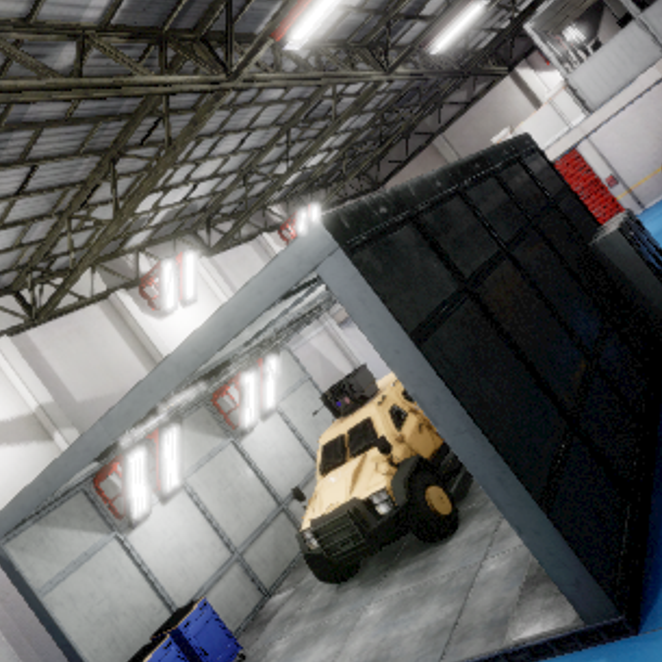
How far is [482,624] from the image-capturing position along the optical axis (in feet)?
24.8

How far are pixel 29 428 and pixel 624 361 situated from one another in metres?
11.2

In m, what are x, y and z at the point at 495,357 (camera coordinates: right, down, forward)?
(1.66, 0.30, 7.58)

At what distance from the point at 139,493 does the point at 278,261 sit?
713 cm

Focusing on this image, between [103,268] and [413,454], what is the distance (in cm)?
1095

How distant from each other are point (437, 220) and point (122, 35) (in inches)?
217

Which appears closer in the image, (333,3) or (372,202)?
(372,202)

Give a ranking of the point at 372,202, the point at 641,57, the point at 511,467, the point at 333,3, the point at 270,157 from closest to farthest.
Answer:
the point at 511,467
the point at 372,202
the point at 333,3
the point at 641,57
the point at 270,157

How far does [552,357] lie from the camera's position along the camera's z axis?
8.80m

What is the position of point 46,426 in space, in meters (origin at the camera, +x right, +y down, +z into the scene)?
(-6.18, 2.08, 14.23)

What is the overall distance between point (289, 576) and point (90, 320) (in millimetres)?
8042

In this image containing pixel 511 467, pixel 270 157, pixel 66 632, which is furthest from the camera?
pixel 270 157

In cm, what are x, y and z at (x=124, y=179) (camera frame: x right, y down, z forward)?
(-464, -336, 1519)

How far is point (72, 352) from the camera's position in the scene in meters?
16.0

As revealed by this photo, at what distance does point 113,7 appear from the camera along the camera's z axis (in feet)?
31.8

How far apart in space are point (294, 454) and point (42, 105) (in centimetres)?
958

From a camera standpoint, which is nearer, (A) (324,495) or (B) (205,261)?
(A) (324,495)

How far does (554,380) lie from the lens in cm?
841

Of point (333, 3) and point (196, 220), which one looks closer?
point (333, 3)

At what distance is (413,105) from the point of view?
29697 mm

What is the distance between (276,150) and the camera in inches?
855

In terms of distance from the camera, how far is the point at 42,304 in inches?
637

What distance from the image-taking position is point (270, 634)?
11444mm
